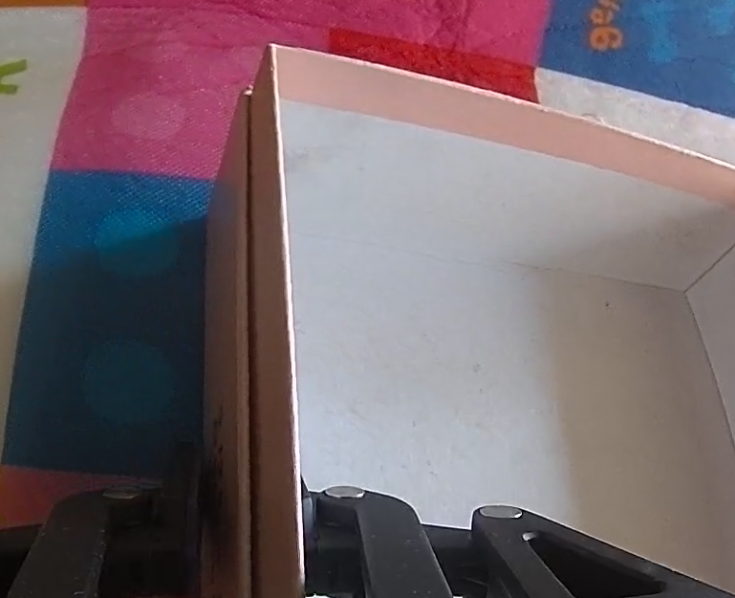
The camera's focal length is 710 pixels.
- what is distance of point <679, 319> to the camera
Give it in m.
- 0.243 m
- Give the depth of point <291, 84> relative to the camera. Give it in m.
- 0.162 m
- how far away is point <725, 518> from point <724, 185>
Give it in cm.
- 10.7 cm
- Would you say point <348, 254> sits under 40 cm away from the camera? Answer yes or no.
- Yes
